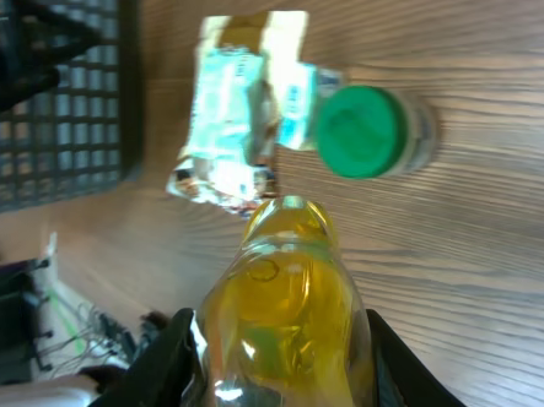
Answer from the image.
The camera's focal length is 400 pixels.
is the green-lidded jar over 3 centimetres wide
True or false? True
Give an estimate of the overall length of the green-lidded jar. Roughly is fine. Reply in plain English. It's 9 centimetres long.
